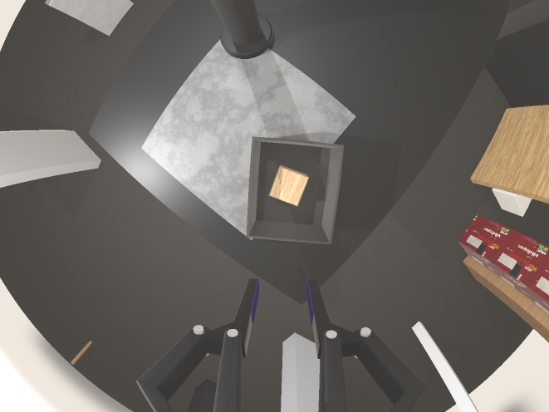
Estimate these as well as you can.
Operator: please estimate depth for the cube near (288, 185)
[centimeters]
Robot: 33.5 centimeters, roughly.
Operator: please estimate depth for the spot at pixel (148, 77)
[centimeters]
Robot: 35.0 centimeters, roughly.
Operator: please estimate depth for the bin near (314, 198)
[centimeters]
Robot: 38.4 centimeters, roughly.
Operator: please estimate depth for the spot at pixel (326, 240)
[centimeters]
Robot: 32.6 centimeters, roughly.
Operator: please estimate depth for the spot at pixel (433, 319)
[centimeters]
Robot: 142.2 centimeters, roughly.
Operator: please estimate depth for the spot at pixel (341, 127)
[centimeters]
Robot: 35.7 centimeters, roughly.
